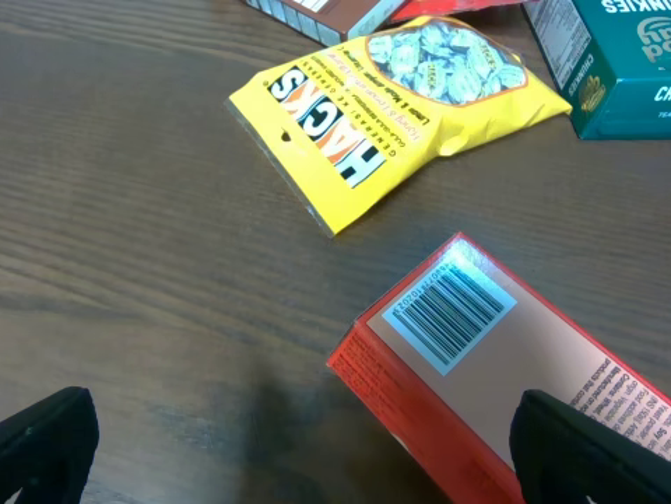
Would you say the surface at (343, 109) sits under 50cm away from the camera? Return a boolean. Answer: True
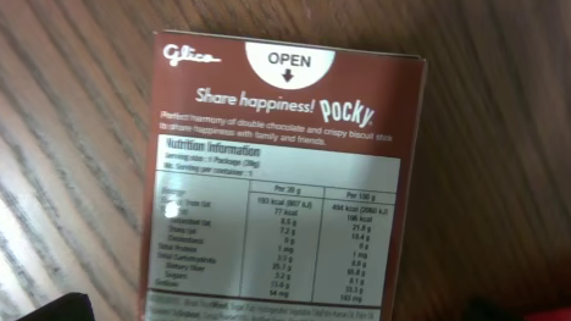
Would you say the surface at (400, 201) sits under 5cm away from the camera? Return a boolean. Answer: False
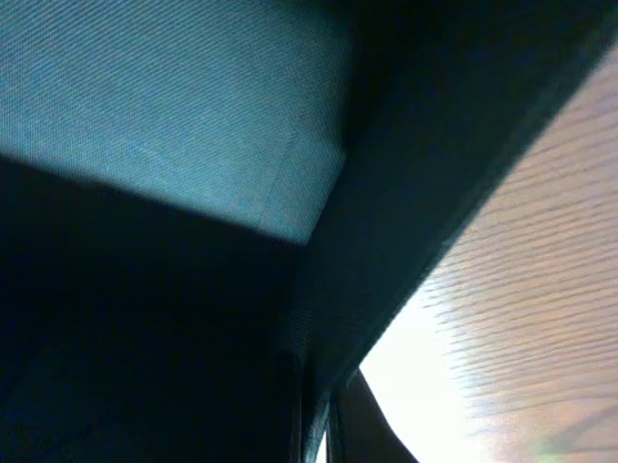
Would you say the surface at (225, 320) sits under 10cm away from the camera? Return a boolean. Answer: False
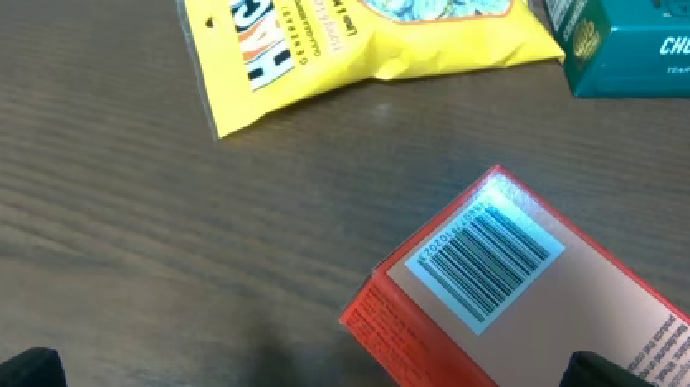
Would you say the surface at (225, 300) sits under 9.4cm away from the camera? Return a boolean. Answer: False
